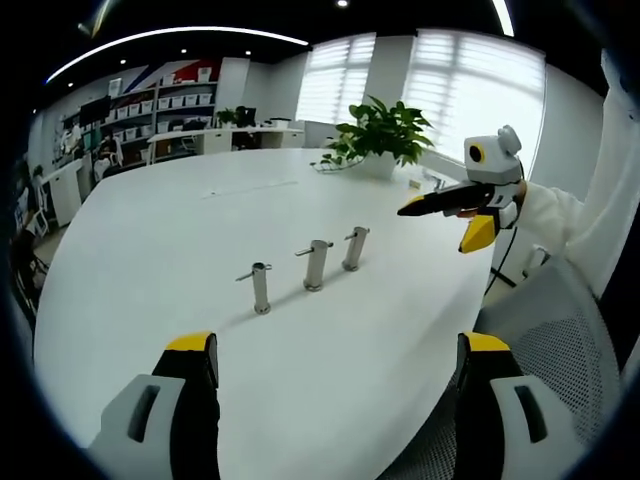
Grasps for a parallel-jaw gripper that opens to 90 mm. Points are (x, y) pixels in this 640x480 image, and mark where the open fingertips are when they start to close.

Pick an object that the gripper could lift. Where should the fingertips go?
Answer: [[222, 292], [284, 288]]

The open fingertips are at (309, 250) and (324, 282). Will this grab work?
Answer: Yes

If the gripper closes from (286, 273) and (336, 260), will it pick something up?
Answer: Yes

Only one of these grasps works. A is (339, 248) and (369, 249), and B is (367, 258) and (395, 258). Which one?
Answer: A

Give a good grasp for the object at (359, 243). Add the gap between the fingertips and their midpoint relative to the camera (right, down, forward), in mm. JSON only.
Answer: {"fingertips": [[337, 238], [374, 256]], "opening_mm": 62, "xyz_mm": [31, 4, 305]}

